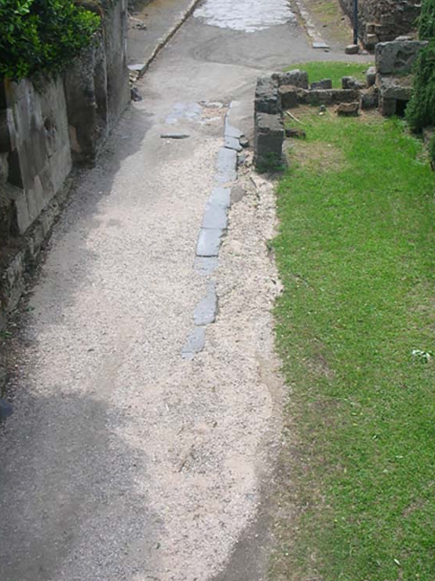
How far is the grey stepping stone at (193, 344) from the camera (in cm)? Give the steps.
Opposite edges: (202, 326), (189, 358)
Physical size ~ 35.4 cm
Size in the image = sqrt((202 - 189)**2 + (358 - 326)**2) = 35 px
Focal length ~ 670 px
Depth = focal length * physical size / size in the image = 670 * 35.4 / 35 = 677.7 cm
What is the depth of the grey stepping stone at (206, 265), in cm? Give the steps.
Opposite edges: (194, 265), (217, 265)
Physical size ~ 28.6 cm
Size in the image = 217 - 194 = 23 px
Depth = focal length * physical size / size in the image = 670 * 28.6 / 23 = 833.1 cm
